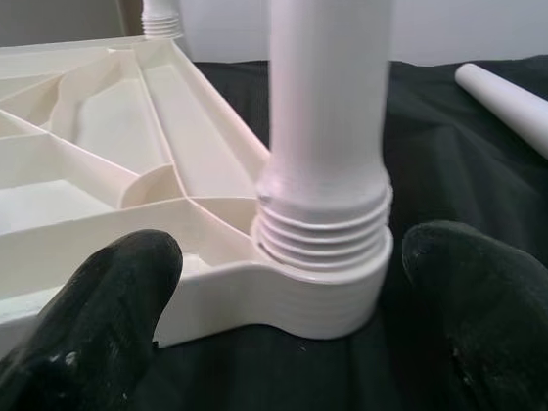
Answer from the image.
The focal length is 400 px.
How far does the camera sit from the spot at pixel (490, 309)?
Somewhere near 69 millimeters.
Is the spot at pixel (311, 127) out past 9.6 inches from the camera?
no
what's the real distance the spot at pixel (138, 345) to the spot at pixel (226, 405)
57 millimeters
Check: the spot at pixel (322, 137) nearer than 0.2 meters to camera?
yes
